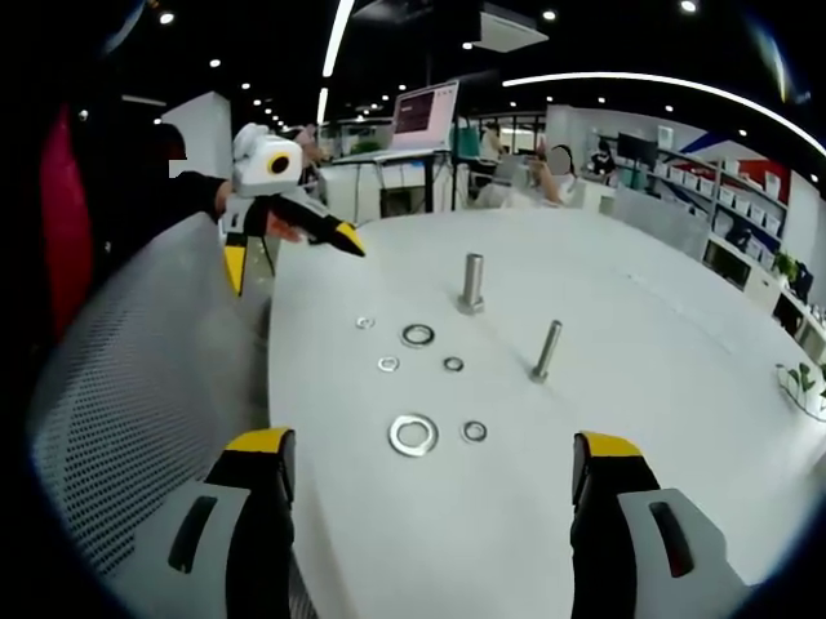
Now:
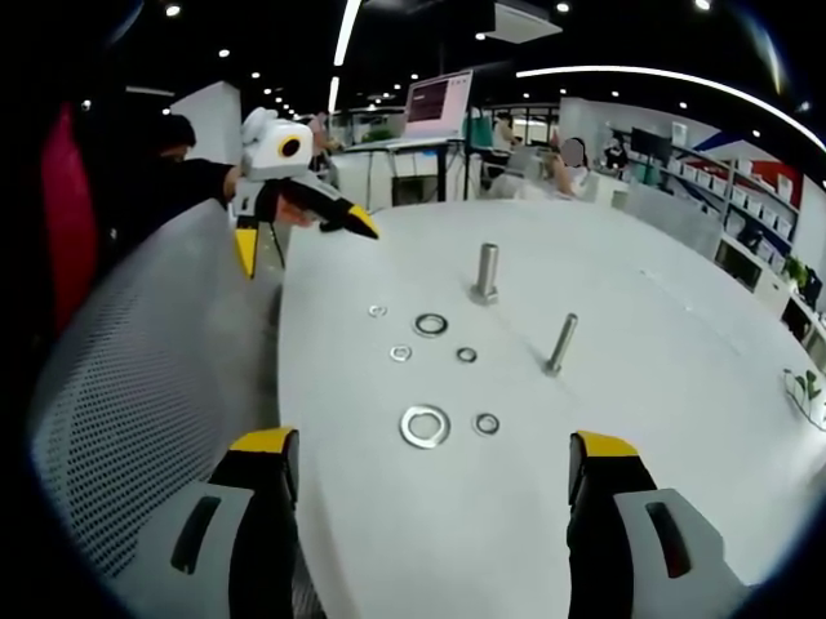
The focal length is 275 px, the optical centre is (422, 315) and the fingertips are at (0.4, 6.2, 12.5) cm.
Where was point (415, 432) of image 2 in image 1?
[404, 441]
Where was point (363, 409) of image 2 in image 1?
[353, 419]
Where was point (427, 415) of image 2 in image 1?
[416, 424]
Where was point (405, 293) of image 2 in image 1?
[393, 305]
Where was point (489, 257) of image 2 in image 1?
[475, 267]
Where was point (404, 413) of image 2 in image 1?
[393, 422]
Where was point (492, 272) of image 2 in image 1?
[477, 282]
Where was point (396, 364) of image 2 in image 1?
[385, 374]
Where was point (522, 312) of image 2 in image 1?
[508, 321]
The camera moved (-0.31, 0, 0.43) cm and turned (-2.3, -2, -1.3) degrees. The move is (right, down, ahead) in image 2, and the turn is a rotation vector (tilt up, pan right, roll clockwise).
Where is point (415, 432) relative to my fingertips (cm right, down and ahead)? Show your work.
In image 1: (404, 441)
Lens distortion: small
Without the rotation = (404, 441) rotated by (2.3, 2, 1.3) degrees = (411, 427)
Disparity in y = 427 − 432 = -5 px, too small to triangulate
Depth ≈ 17.9 cm
Right of the camera ≈ -0.5 cm
Down from the camera ≈ 8.2 cm
Offset = (right, down, depth) − fingertips = (-0.5, 8.2, 17.9) − (0.4, 6.2, 12.5) = (-0.9, 2.0, 5.4) cm
Is that point where the fingertips would close? no
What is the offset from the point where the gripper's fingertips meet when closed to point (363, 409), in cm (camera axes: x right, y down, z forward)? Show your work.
In image 1: (353, 419)
Lens distortion: small
Without the rotation = (353, 419) rotated by (2.3, 2, 1.3) degrees = (362, 404)
Disparity in y = 404 − 409 = -5 px, too small to triangulate
Depth ≈ 19.4 cm
Right of the camera ≈ -4.5 cm
Down from the camera ≈ 7.0 cm
Offset = (right, down, depth) − fingertips = (-4.5, 7.0, 19.4) − (0.4, 6.2, 12.5) = (-4.9, 0.8, 6.9) cm
Is that point where the fingertips would close? no
